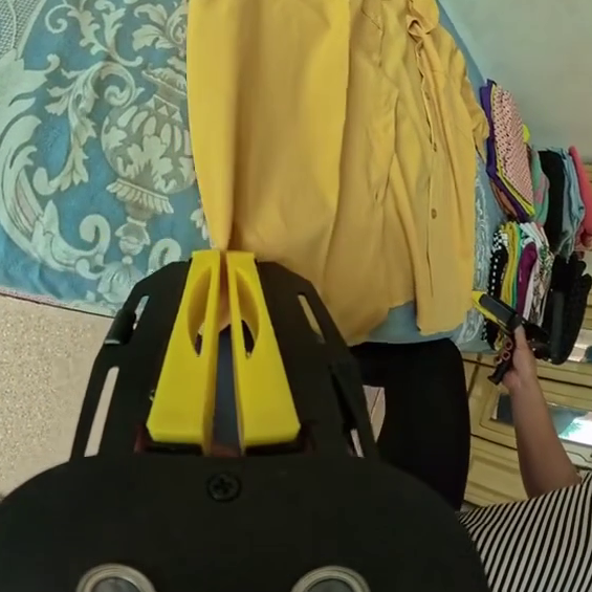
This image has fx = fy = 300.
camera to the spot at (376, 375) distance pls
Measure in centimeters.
about 71cm
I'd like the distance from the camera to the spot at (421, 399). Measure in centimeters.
about 60cm
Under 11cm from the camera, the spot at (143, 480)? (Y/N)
Y
